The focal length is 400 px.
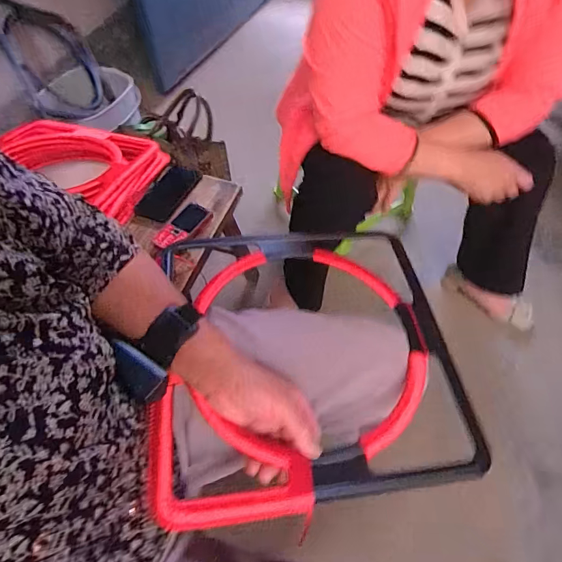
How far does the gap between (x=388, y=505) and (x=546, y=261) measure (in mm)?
799

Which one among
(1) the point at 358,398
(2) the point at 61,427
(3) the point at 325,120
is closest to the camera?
(2) the point at 61,427

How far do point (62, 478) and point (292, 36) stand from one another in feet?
7.14

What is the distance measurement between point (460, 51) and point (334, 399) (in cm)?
55.3

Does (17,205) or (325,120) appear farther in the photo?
(325,120)

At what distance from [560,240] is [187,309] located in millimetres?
1194

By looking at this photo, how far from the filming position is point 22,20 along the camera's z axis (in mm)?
1076

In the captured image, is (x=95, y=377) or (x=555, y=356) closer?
(x=95, y=377)

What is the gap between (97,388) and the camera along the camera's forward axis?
0.27 m

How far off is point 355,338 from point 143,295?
238 mm

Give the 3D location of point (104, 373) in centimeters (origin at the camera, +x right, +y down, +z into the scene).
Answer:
(-12.4, 6.6, 28.0)

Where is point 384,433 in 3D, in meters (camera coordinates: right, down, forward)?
(0.105, 0.154, 0.400)

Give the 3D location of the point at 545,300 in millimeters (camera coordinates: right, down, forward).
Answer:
(734, 55, 1102)

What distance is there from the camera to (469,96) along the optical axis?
2.204 feet

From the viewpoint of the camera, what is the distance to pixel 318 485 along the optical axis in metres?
0.36

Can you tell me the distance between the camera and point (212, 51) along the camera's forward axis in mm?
1897

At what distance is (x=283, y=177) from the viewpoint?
0.88 m

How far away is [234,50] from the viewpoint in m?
1.91

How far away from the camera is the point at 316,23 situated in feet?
1.83

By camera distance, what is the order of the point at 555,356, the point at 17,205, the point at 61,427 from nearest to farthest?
the point at 61,427 < the point at 17,205 < the point at 555,356

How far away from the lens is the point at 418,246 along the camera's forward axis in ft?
4.13

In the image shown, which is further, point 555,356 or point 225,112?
point 225,112

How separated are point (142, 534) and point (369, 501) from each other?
78.3 cm
